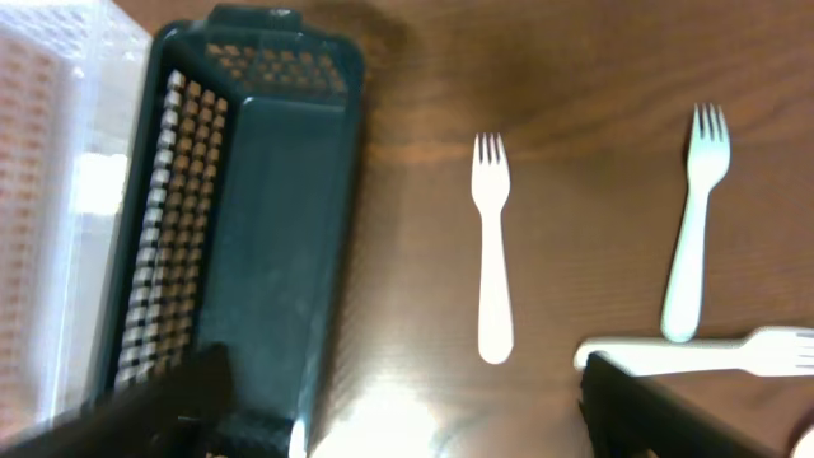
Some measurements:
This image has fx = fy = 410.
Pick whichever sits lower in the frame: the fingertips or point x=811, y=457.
point x=811, y=457
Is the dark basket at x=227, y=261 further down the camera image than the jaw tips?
no
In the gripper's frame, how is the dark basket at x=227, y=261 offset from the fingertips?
0.134 m left / 0.082 m down / 0.200 m forward
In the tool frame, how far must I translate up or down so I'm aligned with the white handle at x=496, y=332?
0.117 m down
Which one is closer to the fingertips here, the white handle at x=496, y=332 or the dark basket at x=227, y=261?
white handle
